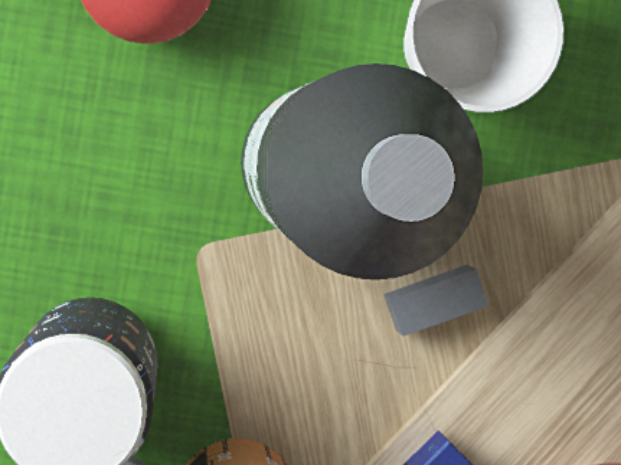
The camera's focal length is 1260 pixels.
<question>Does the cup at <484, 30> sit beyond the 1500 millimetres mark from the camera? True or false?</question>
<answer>false</answer>
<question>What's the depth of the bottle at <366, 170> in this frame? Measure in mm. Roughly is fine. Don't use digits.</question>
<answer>four hundred thirty-seven millimetres</answer>
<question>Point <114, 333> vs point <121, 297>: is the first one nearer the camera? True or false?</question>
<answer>true</answer>
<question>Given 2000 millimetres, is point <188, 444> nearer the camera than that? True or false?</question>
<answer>true</answer>
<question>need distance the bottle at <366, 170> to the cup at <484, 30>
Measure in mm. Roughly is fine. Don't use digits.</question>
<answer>three hundred thirty-two millimetres</answer>
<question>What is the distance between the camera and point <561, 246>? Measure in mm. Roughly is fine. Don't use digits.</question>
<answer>seven hundred sixty-two millimetres</answer>
